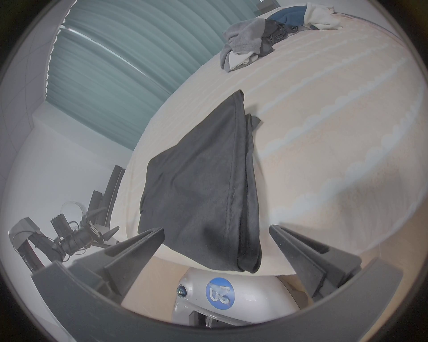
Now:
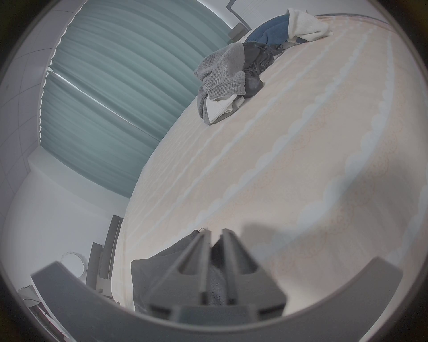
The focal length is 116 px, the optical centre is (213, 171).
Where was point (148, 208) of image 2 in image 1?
[164, 134]
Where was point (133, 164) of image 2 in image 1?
[141, 116]
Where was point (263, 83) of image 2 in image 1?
[273, 49]
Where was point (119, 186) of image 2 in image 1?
[123, 138]
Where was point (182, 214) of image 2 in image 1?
[202, 118]
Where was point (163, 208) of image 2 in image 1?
[183, 124]
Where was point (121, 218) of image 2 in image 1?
[123, 168]
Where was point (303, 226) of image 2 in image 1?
[277, 98]
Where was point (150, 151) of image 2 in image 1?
[159, 105]
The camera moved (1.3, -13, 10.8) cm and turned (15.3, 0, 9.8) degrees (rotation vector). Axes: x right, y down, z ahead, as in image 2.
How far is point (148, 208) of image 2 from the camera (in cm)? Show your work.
Match in image 1: (164, 134)
Lens distortion: too large to triangulate
Estimated depth ≈ 38.2 cm
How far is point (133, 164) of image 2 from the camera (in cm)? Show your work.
Match in image 1: (141, 116)
Lens distortion: too large to triangulate
Estimated depth ≈ 171.2 cm
